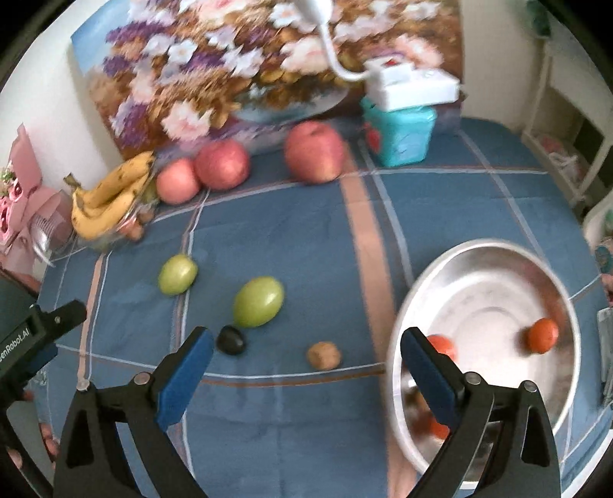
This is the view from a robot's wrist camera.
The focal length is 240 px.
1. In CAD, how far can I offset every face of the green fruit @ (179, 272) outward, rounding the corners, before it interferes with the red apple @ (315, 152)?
15 cm
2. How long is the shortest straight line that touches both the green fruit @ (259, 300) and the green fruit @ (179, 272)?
7 cm
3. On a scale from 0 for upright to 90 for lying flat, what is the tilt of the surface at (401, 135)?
1 degree
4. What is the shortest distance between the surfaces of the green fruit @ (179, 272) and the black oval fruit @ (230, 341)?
7 cm
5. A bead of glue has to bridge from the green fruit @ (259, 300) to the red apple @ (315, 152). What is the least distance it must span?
13 cm
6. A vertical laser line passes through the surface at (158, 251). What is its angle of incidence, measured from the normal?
0 degrees
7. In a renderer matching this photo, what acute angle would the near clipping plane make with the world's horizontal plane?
31 degrees
